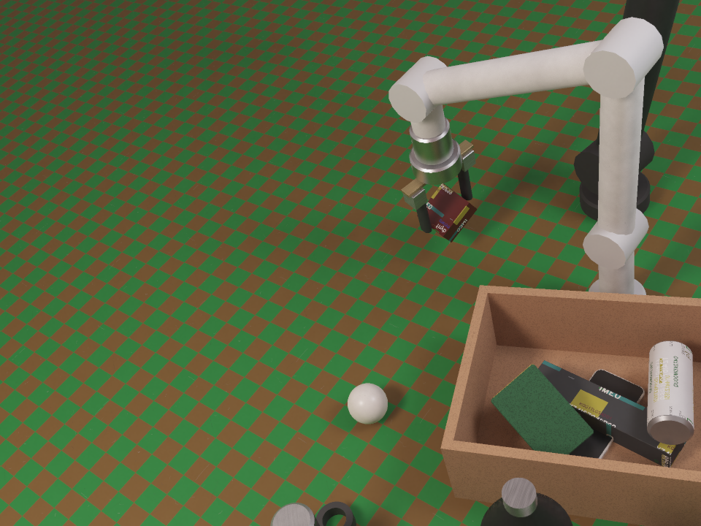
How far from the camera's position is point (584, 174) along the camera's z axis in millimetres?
1338

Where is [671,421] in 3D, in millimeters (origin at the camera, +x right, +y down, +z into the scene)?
(380, 187, 1010)

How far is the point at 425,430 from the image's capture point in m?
1.182

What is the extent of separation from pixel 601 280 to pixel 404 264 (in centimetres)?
34.1

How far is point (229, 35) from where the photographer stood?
207.3 cm

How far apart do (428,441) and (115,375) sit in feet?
1.774

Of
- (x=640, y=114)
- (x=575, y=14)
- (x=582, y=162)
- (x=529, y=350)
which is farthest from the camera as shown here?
(x=575, y=14)

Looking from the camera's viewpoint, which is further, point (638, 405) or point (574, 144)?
point (574, 144)

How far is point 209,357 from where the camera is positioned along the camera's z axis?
1.367 m

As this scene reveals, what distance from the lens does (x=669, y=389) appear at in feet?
3.414

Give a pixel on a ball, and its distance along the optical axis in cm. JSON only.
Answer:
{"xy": [367, 403], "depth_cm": 117.2}

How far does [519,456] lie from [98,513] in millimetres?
612

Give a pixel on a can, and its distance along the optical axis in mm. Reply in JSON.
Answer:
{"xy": [670, 393], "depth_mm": 1035}

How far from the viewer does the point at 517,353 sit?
4.040 ft

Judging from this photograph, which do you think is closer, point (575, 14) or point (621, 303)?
point (621, 303)

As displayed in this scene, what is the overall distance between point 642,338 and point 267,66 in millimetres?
1121

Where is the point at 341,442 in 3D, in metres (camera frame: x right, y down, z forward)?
(-0.013, 0.252, 1.200)

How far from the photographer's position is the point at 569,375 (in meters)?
1.143

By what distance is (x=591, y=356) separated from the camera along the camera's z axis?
3.930 feet
